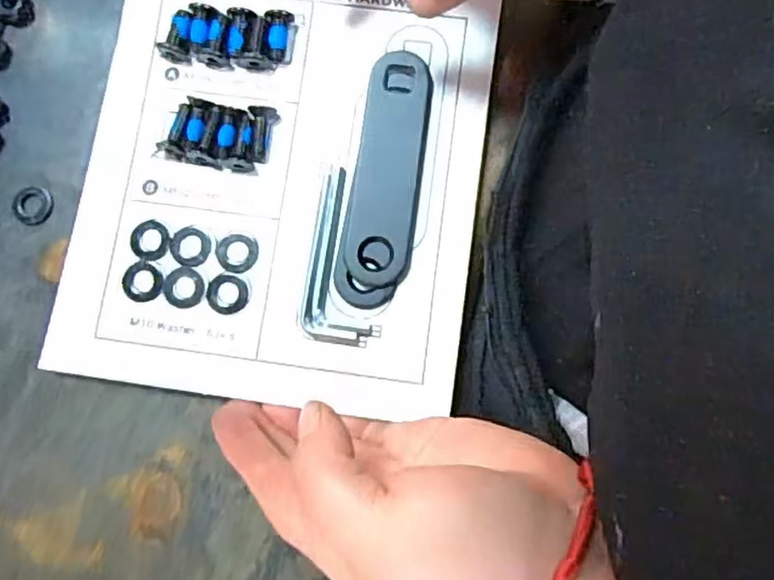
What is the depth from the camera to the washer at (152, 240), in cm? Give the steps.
Opposite edges: (149, 219), (149, 261)
Actual span across the line of sight: about 2.0 cm
Span in pixels = 261 - 219 = 42 px
Focal length: about 650 px
Distance from the camera = focal length * actual span / span in pixels = 650 * 2.0 / 42 = 31.0 cm
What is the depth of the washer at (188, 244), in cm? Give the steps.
Opposite edges: (169, 246), (211, 246)
Actual span across the line of sight: about 2.0 cm
Span in pixels = 211 - 169 = 42 px
Distance from the camera = focal length * actual span / span in pixels = 650 * 2.0 / 42 = 31.0 cm
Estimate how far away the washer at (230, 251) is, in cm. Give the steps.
Opposite edges: (214, 251), (258, 251)
Actual span across the line of sight: about 2.1 cm
Span in pixels = 258 - 214 = 44 px
Distance from the camera = focal length * actual span / span in pixels = 650 * 2.1 / 44 = 31.0 cm
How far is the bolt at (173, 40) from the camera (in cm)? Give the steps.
Opposite edges: (179, 9), (178, 63)
Actual span across the line of sight: about 2.7 cm
Span in pixels = sqrt((179 - 178)^2 + (63 - 9)^2) = 54 px
Distance from the camera = focal length * actual span / span in pixels = 650 * 2.7 / 54 = 32.5 cm
